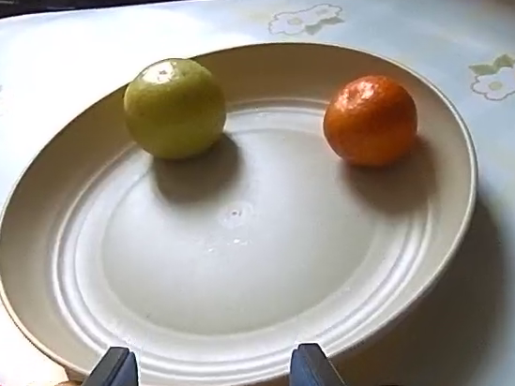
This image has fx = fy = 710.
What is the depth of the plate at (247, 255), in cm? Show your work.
Physical size: about 19.3 cm
Edges: (11, 309), (466, 127)
Size in the image = sqrt((466 - 11)^2 + (309 - 127)^2) = 490 px
Distance = focal length * physical size / size in the image = 710 * 19.3 / 490 = 28.0 cm
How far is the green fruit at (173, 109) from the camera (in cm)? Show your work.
Physical size: about 4.8 cm
Edges: (124, 122), (225, 97)
Size in the image = sqrt((225 - 124)^2 + (122 - 97)^2) = 104 px
Distance = focal length * physical size / size in the image = 710 * 4.8 / 104 = 32.8 cm
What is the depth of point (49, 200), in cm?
32.1
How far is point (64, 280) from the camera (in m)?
0.291
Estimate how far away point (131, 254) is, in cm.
29.8
